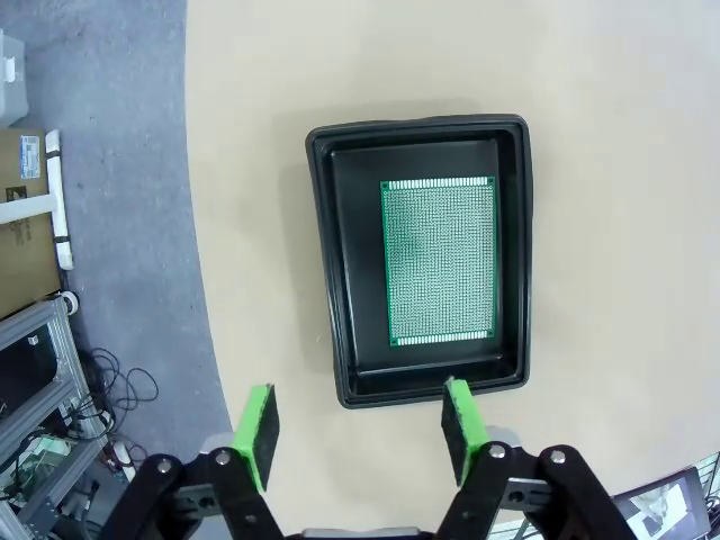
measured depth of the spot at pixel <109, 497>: 58.4 inches
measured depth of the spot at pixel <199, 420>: 51.9 inches
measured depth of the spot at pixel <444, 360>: 11.8 inches
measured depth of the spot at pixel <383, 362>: 11.9 inches
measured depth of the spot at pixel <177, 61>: 39.3 inches
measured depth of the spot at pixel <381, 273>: 11.1 inches
